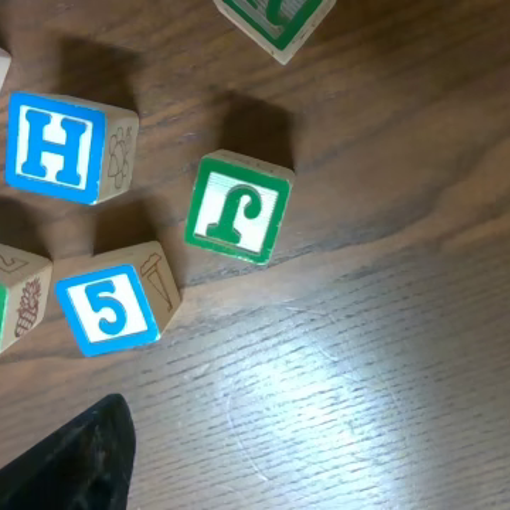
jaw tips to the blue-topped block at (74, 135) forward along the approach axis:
7.2 cm.
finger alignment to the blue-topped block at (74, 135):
Left 7.4 cm, then up 4.5 cm.
